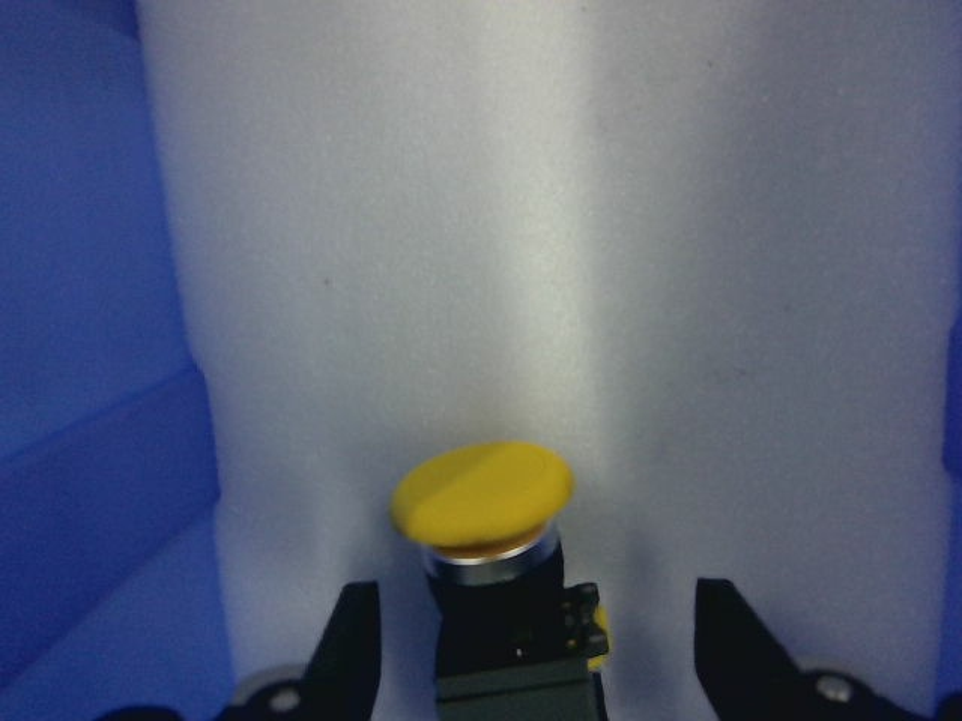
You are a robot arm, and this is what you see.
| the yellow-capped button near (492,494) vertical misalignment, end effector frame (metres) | up: 0.031 |
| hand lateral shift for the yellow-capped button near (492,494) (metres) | left: 0.010 |
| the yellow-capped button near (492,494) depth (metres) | 0.147 |
